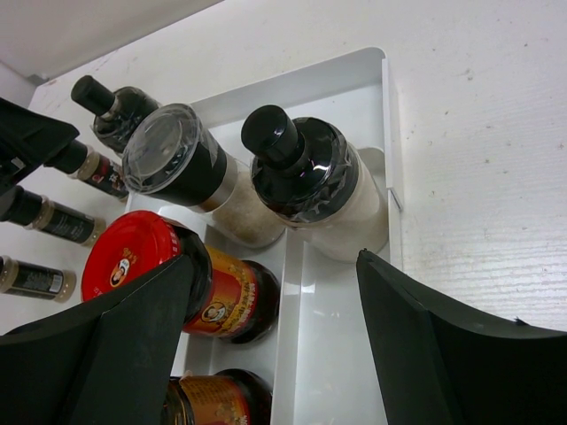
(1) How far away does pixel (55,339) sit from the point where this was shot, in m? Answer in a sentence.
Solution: Pixel (55,339) lies at roughly 0.063 m from the camera.
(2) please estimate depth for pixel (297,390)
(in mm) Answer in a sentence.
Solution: The distance between the lens and pixel (297,390) is 253 mm.
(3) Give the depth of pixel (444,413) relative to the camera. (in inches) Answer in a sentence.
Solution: The camera sees pixel (444,413) at a depth of 2.8 in.
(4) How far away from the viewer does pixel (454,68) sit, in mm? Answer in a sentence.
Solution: The estimated depth of pixel (454,68) from the camera is 295 mm.
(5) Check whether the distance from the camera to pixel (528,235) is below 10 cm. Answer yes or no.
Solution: no
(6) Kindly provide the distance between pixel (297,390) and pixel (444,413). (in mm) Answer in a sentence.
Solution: Between pixel (297,390) and pixel (444,413), the distance is 202 mm.
